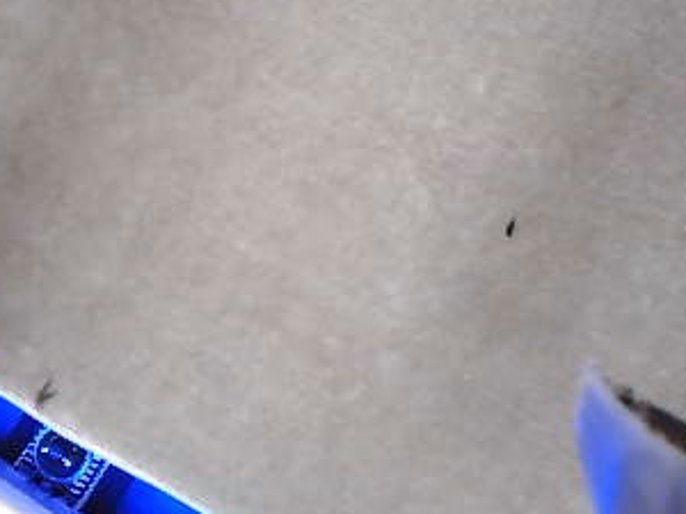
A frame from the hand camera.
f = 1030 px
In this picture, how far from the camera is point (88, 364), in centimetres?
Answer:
about 33.7 cm
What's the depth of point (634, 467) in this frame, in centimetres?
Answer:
about 12.3 cm
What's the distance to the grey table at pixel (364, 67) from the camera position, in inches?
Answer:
about 13.6 in
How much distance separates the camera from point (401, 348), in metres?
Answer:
about 0.338 m
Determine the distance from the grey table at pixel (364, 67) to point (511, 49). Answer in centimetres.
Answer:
about 4.8 cm
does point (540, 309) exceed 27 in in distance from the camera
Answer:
no
